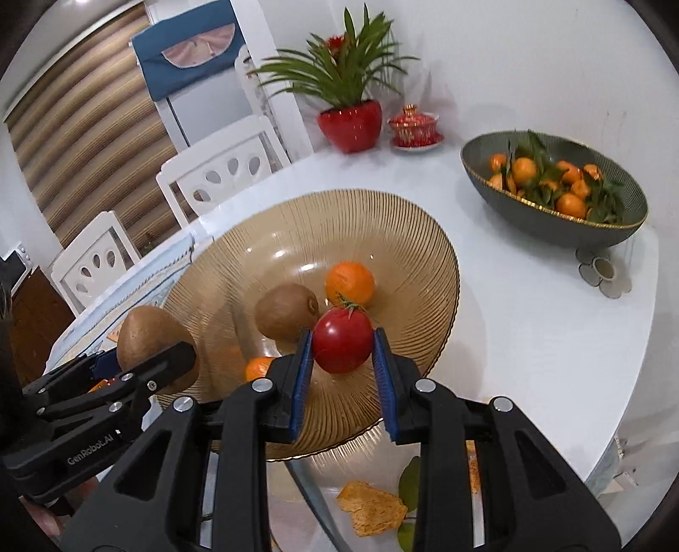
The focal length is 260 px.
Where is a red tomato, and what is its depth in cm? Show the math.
Position in the image: (343, 334)
Edges: (342, 307), (342, 373)
Size in pixels = 373 - 307 = 66 px
Real size ~ 3.0 cm
Depth = focal length * real size / size in pixels = 260 * 3.0 / 66 = 11.8 cm
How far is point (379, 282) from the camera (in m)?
0.248
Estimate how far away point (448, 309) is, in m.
0.150
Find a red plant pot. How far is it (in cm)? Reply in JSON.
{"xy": [352, 129], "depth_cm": 52.0}
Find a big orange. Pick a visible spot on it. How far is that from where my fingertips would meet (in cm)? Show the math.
Where the fingertips would meet: pixel (341, 345), depth ~ 12.9 cm
Big orange: pixel (350, 280), depth ~ 22.4 cm
Ahead = object depth - fingertip depth = 22.4 - 12.9 = 9.5 cm
Right of the fingertips ~ 0.8 cm
Down from the fingertips ~ -2.9 cm
Distance = sqrt(ahead**2 + right**2 + down**2) = sqrt(9.5**2 + 0.8**2 + (-2.9)**2) = 10.0 cm
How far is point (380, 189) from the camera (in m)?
0.419
